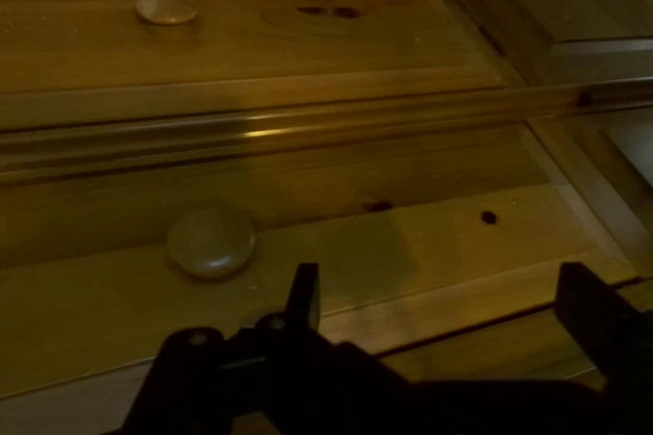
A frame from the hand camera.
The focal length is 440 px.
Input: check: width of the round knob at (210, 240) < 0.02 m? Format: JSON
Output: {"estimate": false}
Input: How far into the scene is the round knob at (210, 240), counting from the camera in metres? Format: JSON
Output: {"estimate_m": 0.234}
